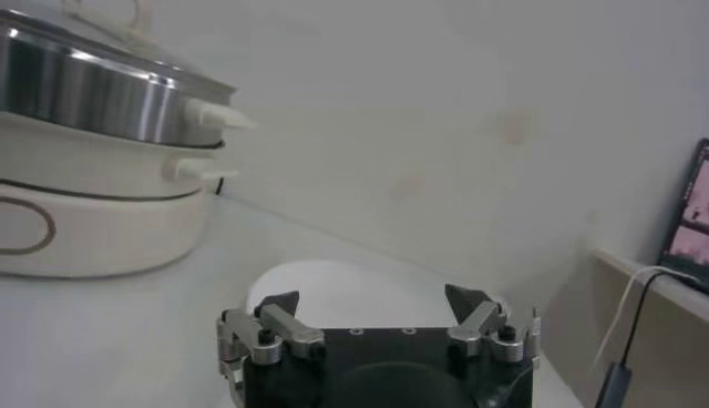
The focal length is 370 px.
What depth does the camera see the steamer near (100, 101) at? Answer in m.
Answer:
0.310 metres
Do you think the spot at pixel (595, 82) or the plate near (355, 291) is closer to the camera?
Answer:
the plate near (355, 291)
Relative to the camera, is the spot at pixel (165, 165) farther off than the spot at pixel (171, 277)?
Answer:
no
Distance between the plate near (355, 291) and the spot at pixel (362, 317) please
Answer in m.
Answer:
0.055 metres
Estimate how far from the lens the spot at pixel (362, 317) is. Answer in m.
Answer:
0.464 metres
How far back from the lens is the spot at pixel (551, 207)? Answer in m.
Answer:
0.727 metres
